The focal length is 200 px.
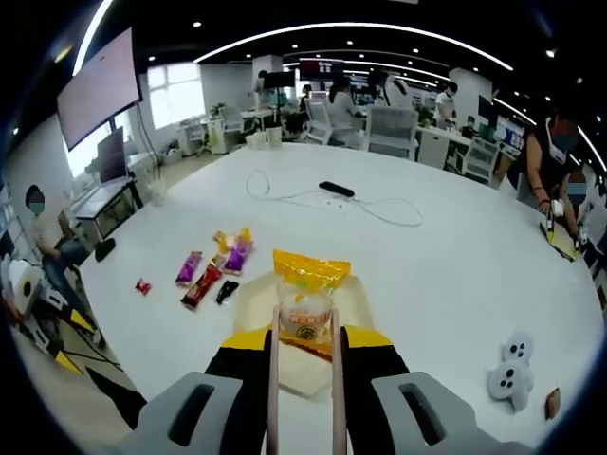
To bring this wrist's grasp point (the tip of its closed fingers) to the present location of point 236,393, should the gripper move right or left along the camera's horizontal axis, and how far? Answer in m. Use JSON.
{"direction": "left", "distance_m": 0.035}

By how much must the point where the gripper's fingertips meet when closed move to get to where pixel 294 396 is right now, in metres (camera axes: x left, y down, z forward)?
(0.027, 0.157, 0.071)

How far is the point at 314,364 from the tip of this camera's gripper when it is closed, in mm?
160

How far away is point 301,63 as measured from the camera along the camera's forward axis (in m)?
1.975

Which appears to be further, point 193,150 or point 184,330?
point 193,150

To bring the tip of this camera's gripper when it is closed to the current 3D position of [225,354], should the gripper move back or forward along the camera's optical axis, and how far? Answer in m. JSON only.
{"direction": "back", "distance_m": 0.056}

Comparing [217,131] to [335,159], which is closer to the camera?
[335,159]

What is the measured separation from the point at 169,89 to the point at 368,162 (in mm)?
5083

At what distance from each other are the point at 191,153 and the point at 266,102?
6.695 ft

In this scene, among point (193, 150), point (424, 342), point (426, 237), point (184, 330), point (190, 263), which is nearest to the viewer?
point (424, 342)

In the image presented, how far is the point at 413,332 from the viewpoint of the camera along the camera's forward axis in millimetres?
259

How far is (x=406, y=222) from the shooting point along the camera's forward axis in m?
0.476

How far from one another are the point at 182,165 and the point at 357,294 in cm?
429.3

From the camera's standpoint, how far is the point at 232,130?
10.189ft

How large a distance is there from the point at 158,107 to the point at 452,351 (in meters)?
5.395

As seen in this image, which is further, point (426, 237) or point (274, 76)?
point (274, 76)

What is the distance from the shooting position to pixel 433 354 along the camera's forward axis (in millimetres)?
221

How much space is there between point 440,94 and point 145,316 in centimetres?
452.7

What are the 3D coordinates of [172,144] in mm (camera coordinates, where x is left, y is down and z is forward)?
(3149, -2110, 3576)

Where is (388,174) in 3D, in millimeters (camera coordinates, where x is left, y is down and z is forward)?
(-317, -232, 709)

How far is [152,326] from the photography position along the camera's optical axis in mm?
258

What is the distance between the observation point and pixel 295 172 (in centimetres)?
72.5

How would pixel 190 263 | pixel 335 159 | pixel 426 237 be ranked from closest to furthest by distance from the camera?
pixel 190 263, pixel 426 237, pixel 335 159

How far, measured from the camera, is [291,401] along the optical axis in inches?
7.60

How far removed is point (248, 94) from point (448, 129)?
548.4cm

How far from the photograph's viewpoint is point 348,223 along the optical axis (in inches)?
18.78

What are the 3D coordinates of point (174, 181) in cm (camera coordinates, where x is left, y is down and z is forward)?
(221.1, -88.6, 273.6)
